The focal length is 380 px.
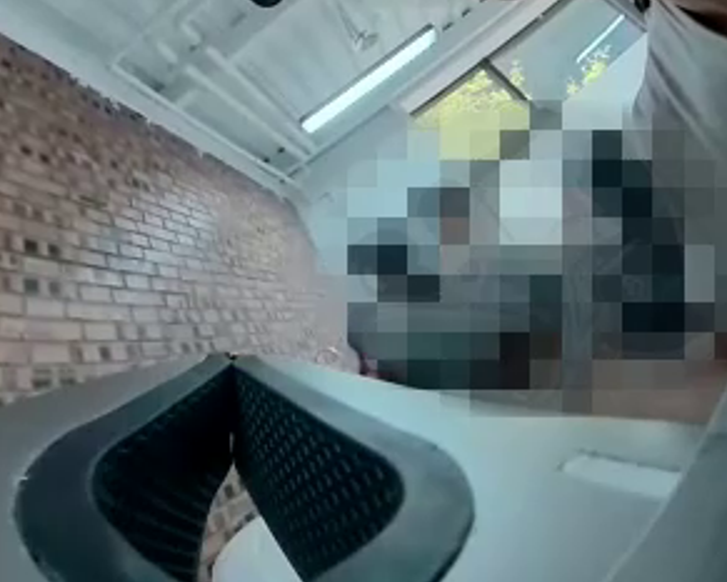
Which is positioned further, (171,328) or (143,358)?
(171,328)

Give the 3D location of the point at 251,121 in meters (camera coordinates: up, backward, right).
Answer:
(1.128, -2.299, -0.712)

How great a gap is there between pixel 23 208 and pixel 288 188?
8.662 ft

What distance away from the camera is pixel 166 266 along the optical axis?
1291mm

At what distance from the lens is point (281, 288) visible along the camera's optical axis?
2233 millimetres

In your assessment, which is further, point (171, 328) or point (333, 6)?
point (333, 6)

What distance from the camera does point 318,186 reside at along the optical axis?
3339 millimetres

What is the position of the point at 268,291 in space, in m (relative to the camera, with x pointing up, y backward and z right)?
(-0.013, -2.055, -0.498)

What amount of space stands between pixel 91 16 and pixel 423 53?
2.761 metres

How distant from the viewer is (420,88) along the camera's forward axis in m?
3.274

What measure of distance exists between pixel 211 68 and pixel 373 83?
1.196m

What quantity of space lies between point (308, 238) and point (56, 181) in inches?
96.44

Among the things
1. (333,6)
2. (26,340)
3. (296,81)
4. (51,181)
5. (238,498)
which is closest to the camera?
(26,340)

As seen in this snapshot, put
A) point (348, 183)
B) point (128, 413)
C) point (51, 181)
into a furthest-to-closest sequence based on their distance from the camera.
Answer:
point (348, 183) → point (51, 181) → point (128, 413)

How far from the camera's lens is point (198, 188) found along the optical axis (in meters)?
1.808

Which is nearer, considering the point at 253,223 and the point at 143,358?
the point at 143,358

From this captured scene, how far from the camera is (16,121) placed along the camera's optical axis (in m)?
0.751

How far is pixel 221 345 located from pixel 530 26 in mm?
3979

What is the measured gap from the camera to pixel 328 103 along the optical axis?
2392mm

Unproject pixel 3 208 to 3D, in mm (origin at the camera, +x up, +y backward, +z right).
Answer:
(144, -667, -902)

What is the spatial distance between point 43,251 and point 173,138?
126.6 centimetres

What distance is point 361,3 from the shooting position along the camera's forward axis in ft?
6.986

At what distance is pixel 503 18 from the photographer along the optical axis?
9.672ft
